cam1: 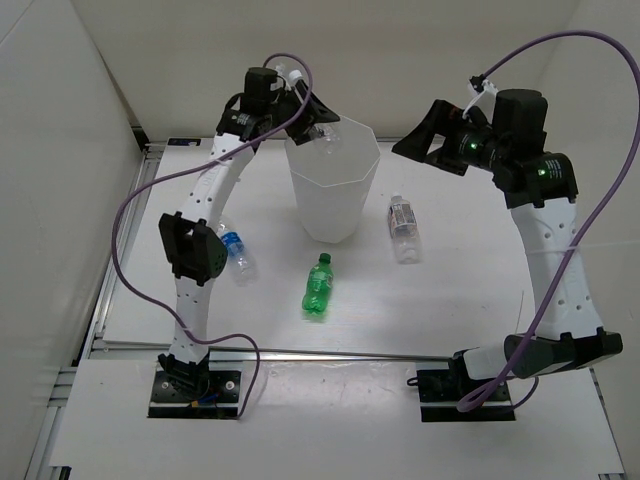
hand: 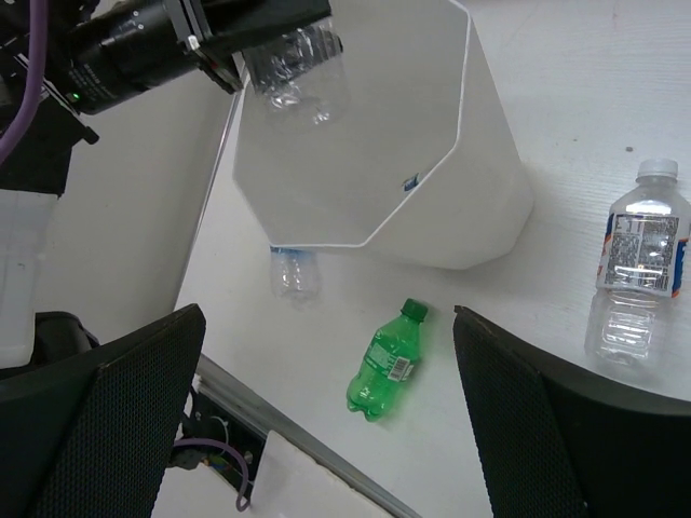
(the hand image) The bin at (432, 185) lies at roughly 27.7 centimeters from the camera.
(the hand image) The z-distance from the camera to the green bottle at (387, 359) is 51.3 centimeters.
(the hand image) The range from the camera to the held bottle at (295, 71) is 32.8 centimeters.
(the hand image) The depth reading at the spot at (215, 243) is 84.5 centimeters.
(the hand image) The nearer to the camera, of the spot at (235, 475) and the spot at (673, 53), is the spot at (673, 53).
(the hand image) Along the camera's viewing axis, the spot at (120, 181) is 81.7 centimeters out.
